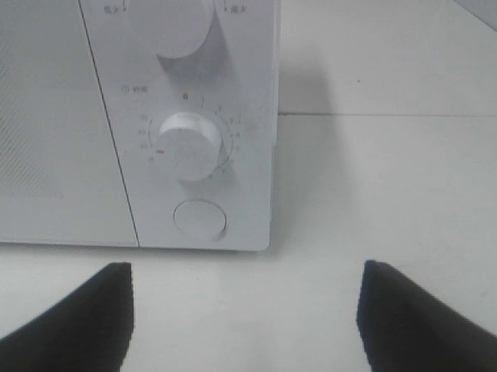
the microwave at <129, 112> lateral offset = Left 6.2 centimeters.
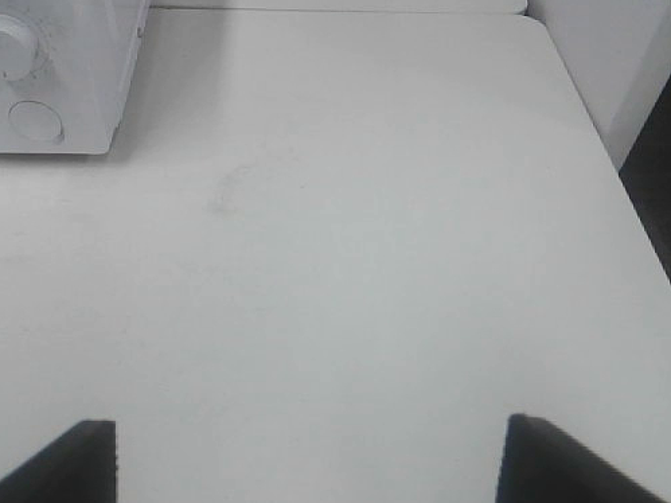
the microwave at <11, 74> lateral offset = Left 18.0 centimeters.
